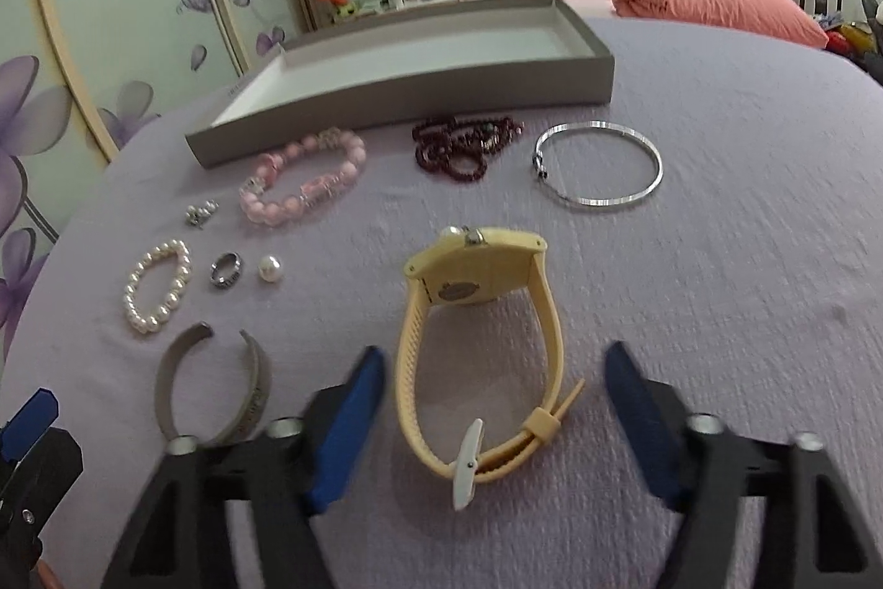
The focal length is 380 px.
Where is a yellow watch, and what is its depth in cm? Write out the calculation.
Pixel: (470, 266)
Edge pixels: (395, 384), (562, 339)
Apparent size = sqrt((562 - 395)**2 + (384 - 339)**2) = 173 px
Physical size ~ 5.2 cm
Distance from the camera = focal length * physical size / apparent size = 380 * 5.2 / 173 = 11.4 cm
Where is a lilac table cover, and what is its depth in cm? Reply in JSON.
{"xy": [801, 275], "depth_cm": 13.8}
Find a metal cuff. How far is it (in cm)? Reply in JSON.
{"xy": [249, 412], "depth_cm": 11.8}
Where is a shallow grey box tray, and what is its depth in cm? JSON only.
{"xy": [491, 53], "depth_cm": 31.0}
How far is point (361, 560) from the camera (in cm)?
8.7
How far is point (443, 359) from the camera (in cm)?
13.4
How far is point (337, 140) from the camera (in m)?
0.23
